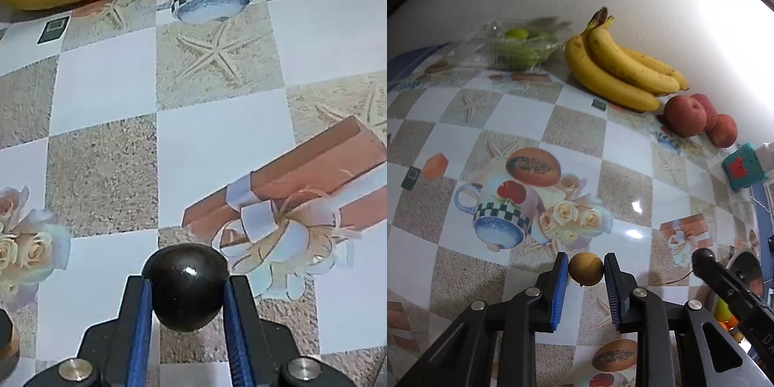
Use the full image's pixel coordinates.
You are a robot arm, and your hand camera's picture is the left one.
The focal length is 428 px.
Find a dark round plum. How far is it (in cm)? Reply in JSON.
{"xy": [188, 288], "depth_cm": 12.2}
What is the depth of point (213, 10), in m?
0.236
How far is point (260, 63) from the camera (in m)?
0.211
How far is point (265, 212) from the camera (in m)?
0.181
